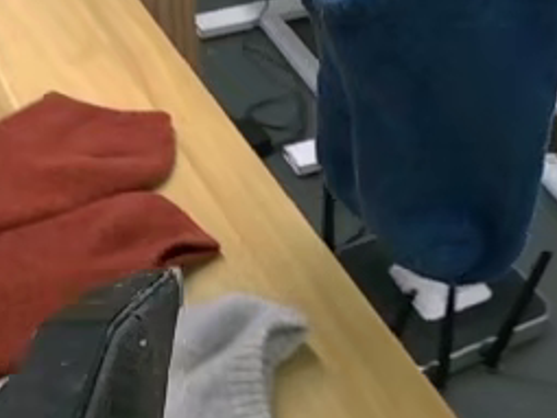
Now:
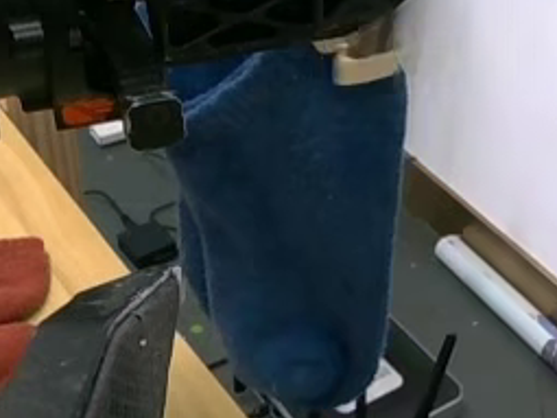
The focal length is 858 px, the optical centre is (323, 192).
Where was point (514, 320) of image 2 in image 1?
out of view
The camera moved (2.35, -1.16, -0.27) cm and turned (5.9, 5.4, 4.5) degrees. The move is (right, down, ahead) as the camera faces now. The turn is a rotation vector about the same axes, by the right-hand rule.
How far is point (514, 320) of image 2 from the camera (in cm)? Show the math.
Match in image 1: out of view, so can't triangulate
Depth: about 121.5 cm
